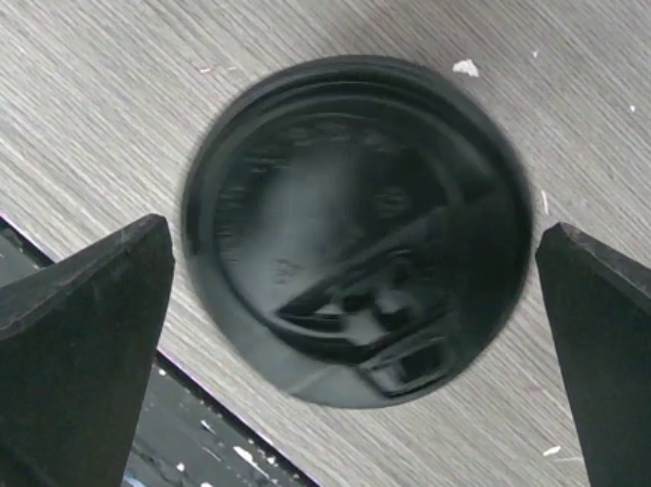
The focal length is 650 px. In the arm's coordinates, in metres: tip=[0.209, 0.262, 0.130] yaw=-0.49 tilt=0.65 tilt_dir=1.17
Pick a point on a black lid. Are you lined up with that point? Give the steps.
Black lid: pixel (358, 214)
Going straight down, the gripper lands at: (353, 234)
Gap right in the image ~ 0.001 m
Gap up in the image ~ 0.006 m
Image right, in the arm's axes = (cos(yaw), sin(yaw)) = (cos(-0.49), sin(-0.49)) = (0.882, -0.471)
Image up, in the arm's axes = (-sin(yaw), cos(yaw)) = (0.471, 0.882)
Move = gap right * image right + gap up * image up = 0.001 * (0.882, -0.471) + 0.006 * (0.471, 0.882) = (0.004, 0.005) m
Target = tip + move = (0.209, 0.262) + (0.004, 0.005) = (0.213, 0.267) m
Distance to move = sqrt(0.004**2 + 0.005**2) = 0.006 m
Lined up (within 0.02 m)? 0.006 < 0.02, so yes
